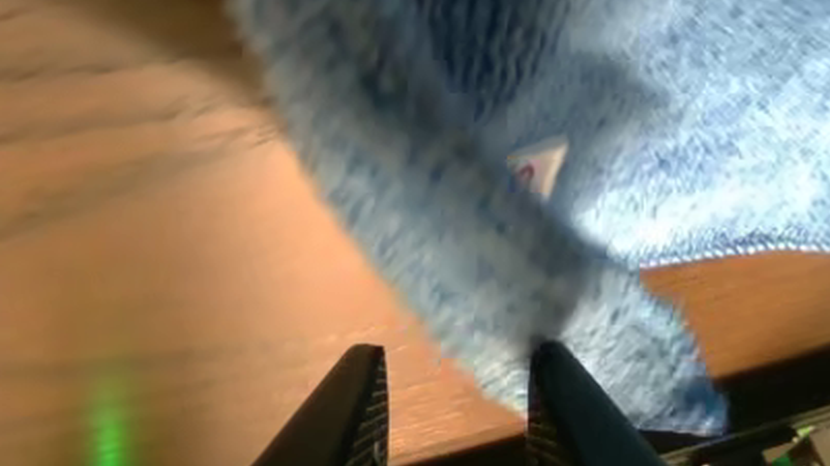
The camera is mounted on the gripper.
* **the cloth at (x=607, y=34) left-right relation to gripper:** right
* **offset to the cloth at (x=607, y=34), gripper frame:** right by 0.9 inches, then up by 1.7 inches, then forward by 0.7 inches
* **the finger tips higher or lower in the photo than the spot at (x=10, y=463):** higher
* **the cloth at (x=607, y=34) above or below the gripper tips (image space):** above
